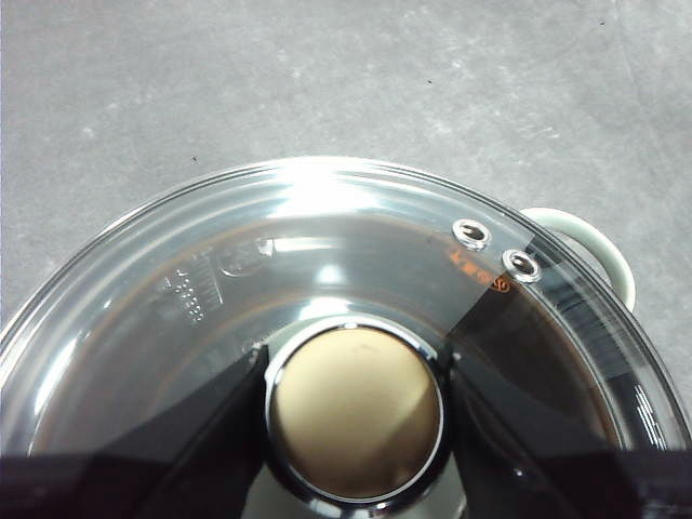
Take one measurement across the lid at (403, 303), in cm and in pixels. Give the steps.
Real span ≈ 22.3 cm
Endpoints: (24, 308), (619, 301)
Apparent span = sqrt((619 - 24)^2 + (308 - 301)^2) = 595 px
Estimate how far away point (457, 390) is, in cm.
11.2
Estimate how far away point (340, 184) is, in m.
0.212
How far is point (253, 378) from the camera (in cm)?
11.3
